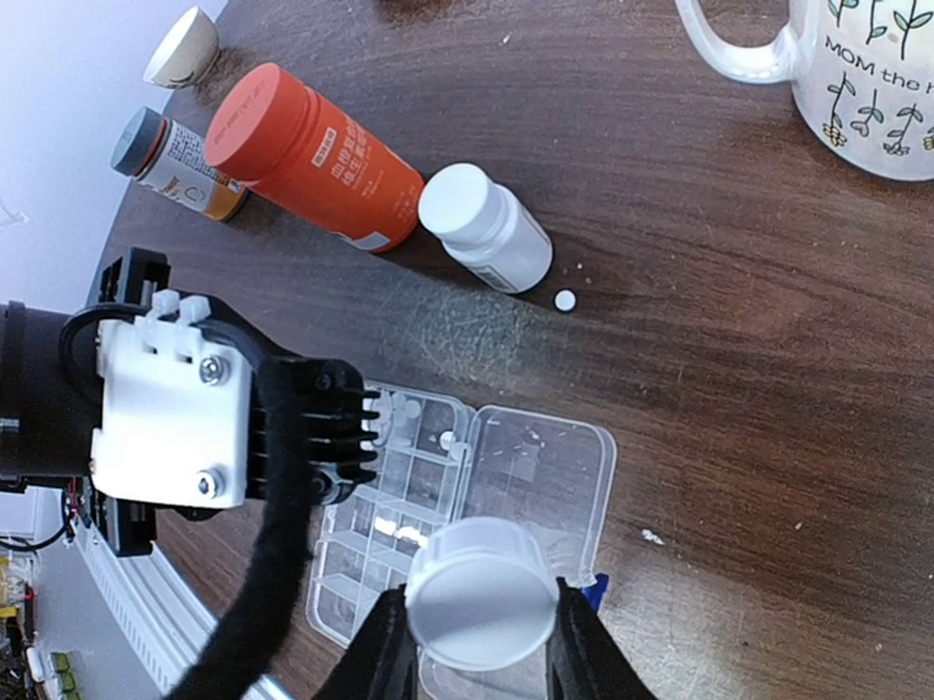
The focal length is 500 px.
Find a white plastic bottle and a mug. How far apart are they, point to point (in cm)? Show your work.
White plastic bottle: pixel (485, 226), depth ≈ 16.9 cm
Mug: pixel (854, 59), depth ≈ 10.3 cm
Difference in the image plane ≈ 12.3 cm
Depth difference = 16.9 - 10.3 = 6.6 cm
Total distance = sqrt(difference in the image plane^2 + depth difference^2) = sqrt(12.3^2 + 6.6^2) = 14.0 cm
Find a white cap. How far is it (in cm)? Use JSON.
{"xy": [482, 591], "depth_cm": 8.0}
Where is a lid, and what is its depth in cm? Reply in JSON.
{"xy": [257, 120], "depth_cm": 16.5}
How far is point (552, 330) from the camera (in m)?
0.203
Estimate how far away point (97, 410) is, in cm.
12.0
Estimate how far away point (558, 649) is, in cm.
7.8
